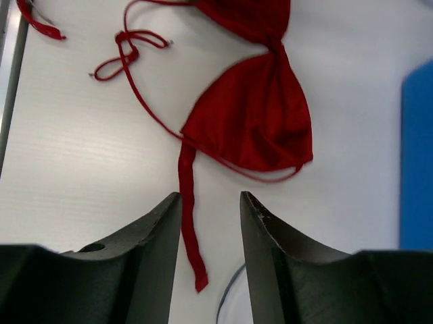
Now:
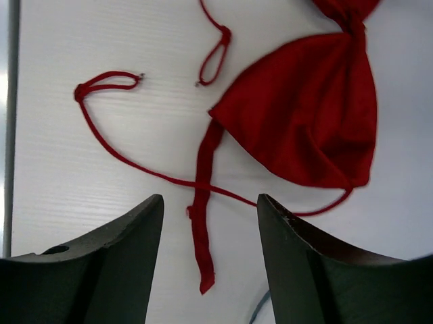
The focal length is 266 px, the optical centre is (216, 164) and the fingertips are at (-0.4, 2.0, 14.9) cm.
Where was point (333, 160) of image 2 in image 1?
[284, 148]
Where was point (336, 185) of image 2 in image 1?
[289, 165]
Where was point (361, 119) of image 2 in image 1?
[297, 112]
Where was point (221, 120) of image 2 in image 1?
[191, 136]
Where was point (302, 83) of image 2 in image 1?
[246, 93]
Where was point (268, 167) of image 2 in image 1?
[236, 163]
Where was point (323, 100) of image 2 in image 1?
[265, 104]
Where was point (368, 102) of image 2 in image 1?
[299, 99]
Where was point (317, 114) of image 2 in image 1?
[264, 116]
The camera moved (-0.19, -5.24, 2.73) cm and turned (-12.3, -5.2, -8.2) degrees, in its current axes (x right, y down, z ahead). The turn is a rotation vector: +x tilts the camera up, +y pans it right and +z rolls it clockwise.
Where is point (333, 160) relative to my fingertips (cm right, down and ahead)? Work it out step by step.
In image 1: (284, 148)
Lens distortion: small
With the camera's turn undone = (284, 148) rotated by (12.3, 5.2, 8.2) degrees = (319, 100)
Shift in y = 100 - 160 = -60 px
Pixels from centre = 100 - 164 = -64 px
Depth = (focal length * move down - pixels from centre * move ahead) / shift = (266 * (-5.24) - (-64) * 2.73) / (-60) = (-1393.84 - (-174.72)) / (-60) = -1219.12 / (-60) = 20.3 cm
Right of the camera = (x - centre x) * depth / focal length = (333 - 216) * 20.3 / 266 = 8.9 cm
Down from the camera = (y - centre y) * depth / focal length = (160 - 164) * 20.3 / 266 = -0.3 cm
Offset = (right, down, depth) - fingertips = (8.9, -0.3, 20.3) - (-0.4, 2.0, 14.9) = (9.3, -2.3, 5.4) cm
Between the fingers? no
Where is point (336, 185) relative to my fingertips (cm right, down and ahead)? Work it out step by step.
In image 1: (289, 165)
Lens distortion: small
With the camera's turn undone = (289, 165) rotated by (12.3, 5.2, 8.2) degrees = (321, 119)
Shift in y = 119 - 185 = -66 px
Pixels from centre = 119 - 164 = -45 px
Depth = (focal length * move down - pixels from centre * move ahead) / shift = (266 * (-5.24) - (-45) * 2.73) / (-66) = (-1393.84 - (-122.85)) / (-66) = -1270.99 / (-66) = 19.3 cm
Right of the camera = (x - centre x) * depth / focal length = (336 - 216) * 19.3 / 266 = 8.7 cm
Down from the camera = (y - centre y) * depth / focal length = (185 - 164) * 19.3 / 266 = 1.5 cm
Offset = (right, down, depth) - fingertips = (8.7, 1.5, 19.3) - (-0.4, 2.0, 14.9) = (9.1, -0.5, 4.4) cm
Between the fingers? no
